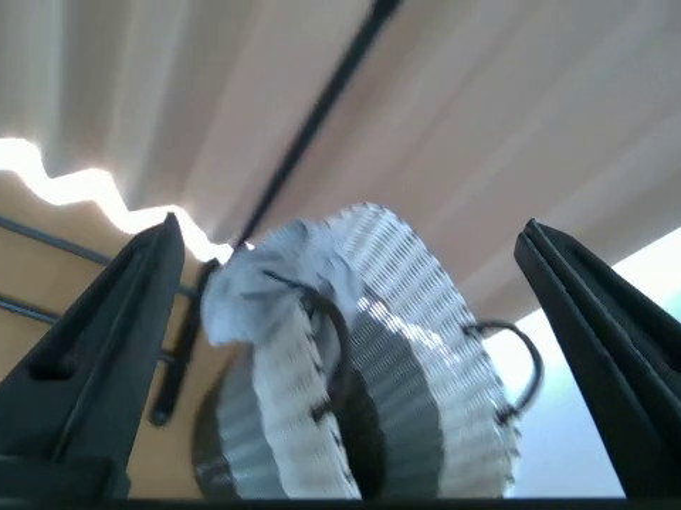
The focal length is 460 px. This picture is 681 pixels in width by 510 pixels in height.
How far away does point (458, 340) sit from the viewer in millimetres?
723

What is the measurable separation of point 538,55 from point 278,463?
767 mm

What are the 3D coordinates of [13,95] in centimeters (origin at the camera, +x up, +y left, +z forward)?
(30.4, 62.2, 84.0)

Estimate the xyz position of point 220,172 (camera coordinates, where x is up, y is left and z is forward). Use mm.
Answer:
(181, 263, 996)

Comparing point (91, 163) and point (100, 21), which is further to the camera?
point (91, 163)

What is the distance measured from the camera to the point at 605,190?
0.95 metres

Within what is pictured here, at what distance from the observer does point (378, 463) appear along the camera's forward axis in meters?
0.80

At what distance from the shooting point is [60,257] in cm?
85.5

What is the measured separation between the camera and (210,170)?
3.255 feet

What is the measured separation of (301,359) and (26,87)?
0.77 meters

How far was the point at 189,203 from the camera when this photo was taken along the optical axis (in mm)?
1066

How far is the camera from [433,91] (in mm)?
853

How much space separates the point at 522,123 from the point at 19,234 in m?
0.98

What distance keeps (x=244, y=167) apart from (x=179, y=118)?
167 millimetres

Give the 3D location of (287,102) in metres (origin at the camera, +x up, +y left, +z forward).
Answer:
(0.283, 0.100, 0.852)

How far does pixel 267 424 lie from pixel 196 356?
1.115ft

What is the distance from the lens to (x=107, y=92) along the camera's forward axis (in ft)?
2.71

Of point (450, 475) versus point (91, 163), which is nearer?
point (450, 475)

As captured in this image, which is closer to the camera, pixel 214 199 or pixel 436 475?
pixel 436 475

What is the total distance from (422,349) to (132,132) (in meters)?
0.71

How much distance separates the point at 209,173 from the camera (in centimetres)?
99.6
